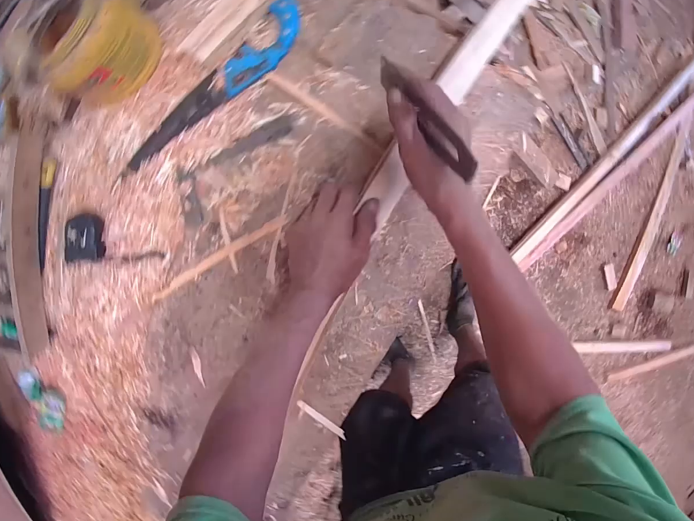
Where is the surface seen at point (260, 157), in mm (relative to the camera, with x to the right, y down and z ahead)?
(-122, -142, 468)

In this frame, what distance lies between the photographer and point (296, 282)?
1.385 feet

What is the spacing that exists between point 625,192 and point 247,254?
4.723 feet

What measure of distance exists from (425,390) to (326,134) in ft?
3.479

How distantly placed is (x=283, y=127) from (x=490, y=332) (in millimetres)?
371

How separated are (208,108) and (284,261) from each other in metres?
0.262

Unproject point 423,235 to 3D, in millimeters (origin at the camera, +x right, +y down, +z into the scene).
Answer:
(106, -36, 491)

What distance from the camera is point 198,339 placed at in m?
0.506

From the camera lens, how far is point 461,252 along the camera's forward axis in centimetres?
33.8

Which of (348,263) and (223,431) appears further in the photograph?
(348,263)

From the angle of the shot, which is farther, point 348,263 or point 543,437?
point 348,263

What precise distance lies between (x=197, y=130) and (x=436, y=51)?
1.195ft

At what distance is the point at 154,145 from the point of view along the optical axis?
0.472m

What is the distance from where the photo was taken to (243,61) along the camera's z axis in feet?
1.490

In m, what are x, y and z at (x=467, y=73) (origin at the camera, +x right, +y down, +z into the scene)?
(0.154, -0.266, 0.424)

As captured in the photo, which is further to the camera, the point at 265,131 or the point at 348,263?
the point at 265,131

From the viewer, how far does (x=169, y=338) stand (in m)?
0.504

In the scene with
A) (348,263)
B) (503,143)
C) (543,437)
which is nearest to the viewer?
(543,437)

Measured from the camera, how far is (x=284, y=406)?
0.328m

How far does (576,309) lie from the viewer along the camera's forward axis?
1189 mm

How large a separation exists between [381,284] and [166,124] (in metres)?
0.419

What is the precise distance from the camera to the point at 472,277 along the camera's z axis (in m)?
0.332

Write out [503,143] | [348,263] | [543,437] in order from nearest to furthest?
1. [543,437]
2. [348,263]
3. [503,143]
